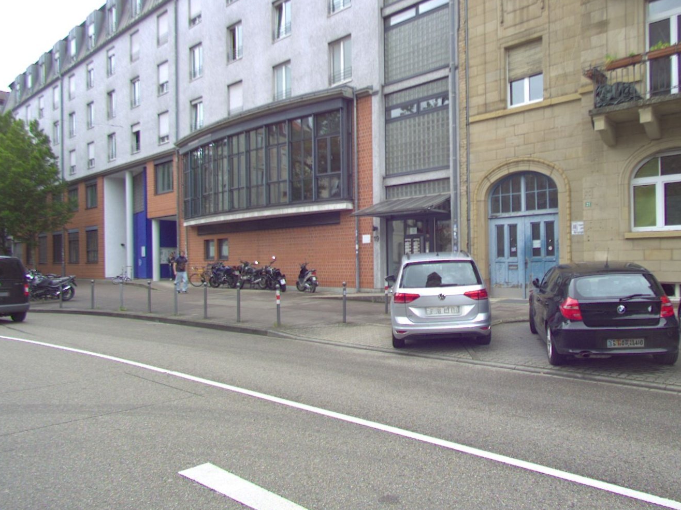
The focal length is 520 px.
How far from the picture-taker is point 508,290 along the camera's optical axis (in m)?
14.9

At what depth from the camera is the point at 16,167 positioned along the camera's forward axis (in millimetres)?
33416

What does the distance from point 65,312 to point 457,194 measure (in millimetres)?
13560

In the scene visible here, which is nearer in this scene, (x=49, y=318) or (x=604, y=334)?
(x=604, y=334)

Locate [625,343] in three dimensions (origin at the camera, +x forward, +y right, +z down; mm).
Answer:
(6274, 3641, 1102)

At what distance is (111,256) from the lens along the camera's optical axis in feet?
122

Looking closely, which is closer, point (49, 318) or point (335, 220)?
point (49, 318)

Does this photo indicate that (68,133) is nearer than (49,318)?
No

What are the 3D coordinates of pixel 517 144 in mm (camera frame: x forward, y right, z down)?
(14441, 5091, -3104)

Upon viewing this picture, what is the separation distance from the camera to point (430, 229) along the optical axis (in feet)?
56.1

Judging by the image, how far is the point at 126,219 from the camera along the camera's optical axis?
37856mm

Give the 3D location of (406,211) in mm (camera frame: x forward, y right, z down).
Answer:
(15584, 2024, -1273)

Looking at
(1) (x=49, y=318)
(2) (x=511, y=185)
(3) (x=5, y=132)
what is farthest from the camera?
(3) (x=5, y=132)

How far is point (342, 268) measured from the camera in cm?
1981

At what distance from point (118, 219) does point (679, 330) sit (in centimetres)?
3708

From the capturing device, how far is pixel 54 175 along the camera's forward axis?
34949 millimetres

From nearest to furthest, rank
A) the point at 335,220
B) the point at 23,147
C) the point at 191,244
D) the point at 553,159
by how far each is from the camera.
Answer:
the point at 553,159, the point at 335,220, the point at 191,244, the point at 23,147

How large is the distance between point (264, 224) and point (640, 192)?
1564 centimetres

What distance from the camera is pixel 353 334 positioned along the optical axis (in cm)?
1071

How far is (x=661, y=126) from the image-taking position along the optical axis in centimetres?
1128

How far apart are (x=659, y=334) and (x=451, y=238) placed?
1268 cm

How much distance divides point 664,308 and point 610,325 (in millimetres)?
676

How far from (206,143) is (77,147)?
66.2 ft
